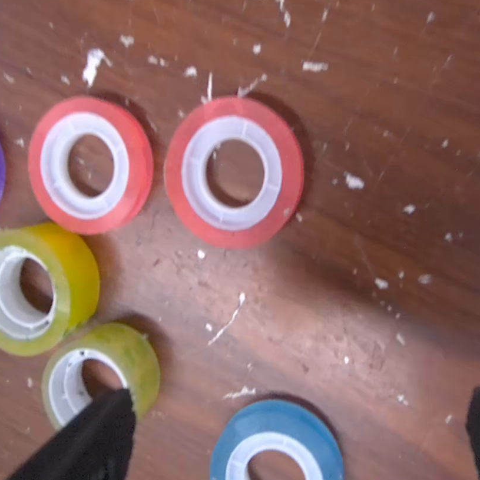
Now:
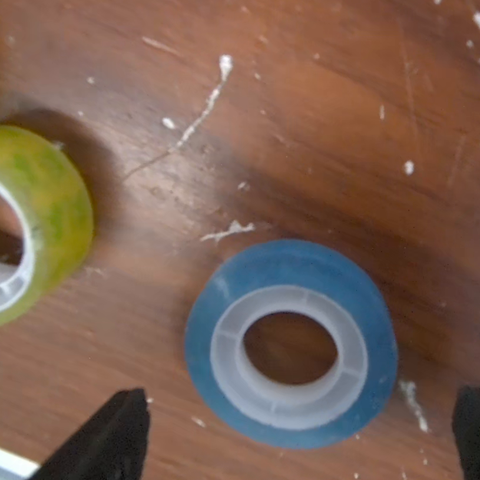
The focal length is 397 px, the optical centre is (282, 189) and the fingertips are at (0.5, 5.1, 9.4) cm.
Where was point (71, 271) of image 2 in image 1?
[143, 413]
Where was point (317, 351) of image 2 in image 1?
[293, 478]
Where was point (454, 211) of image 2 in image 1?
[376, 388]
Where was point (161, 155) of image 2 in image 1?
[202, 345]
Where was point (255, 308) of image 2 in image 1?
[254, 446]
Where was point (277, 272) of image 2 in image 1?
[269, 422]
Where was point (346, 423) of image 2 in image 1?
out of view
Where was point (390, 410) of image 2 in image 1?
out of view
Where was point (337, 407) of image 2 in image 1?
out of view
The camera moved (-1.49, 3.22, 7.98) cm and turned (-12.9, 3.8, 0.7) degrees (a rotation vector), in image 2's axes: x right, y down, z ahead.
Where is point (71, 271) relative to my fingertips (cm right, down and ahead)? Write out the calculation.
Same point in image 1: (143, 413)
Lens distortion: small
Without the rotation = (143, 413) rotated by (12.9, -3.8, -0.7) degrees = (129, 312)
Parallax in x = 129 - 71 = 58 px
Pixels from centre = 129 - 282 = -153 px
Depth = (focal length * move right - pixels from centre * move ahead) / parallax = (397 * (-1.49) - (-153) * 7.98) / 58 = (-591.53 - (-1220.94)) / 58 = 629.41 / 58 = 10.9 cm
Right of the camera = (x - centre x) * depth / focal length = (71 - 282) * 10.9 / 397 = -5.8 cm
Down from the camera = (y - centre y) * depth / focal length = (271 - 189) * 10.9 / 397 = 2.3 cm
From the fingertips = (right, down, depth) - fingertips = (-5.8, 2.3, 10.9) - (0.5, 5.1, 9.4) = (-6.3, -2.8, 1.5) cm
Between the fingers? no
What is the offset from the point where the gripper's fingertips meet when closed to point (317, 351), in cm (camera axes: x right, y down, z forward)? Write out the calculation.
Same point in image 1: (293, 478)
Lens distortion: small
Without the rotation = (293, 478) rotated by (12.9, -3.8, -0.7) degrees = (269, 359)
Parallax in x = 269 - 317 = -48 px
Pixels from centre = 269 - 282 = -13 px
Depth = (focal length * move right - pixels from centre * move ahead) / parallax = (397 * (-1.49) - (-13) * 7.98) / (-48) = (-591.53 - (-103.74)) / (-48) = -487.79 / (-48) = 10.2 cm
Right of the camera ≈ 0.9 cm
Down from the camera ≈ 3.9 cm
From the fingertips = (right, down, depth) - fingertips = (0.9, 3.9, 10.2) - (0.5, 5.1, 9.4) = (0.4, -1.2, 0.8) cm
Between the fingers? maybe
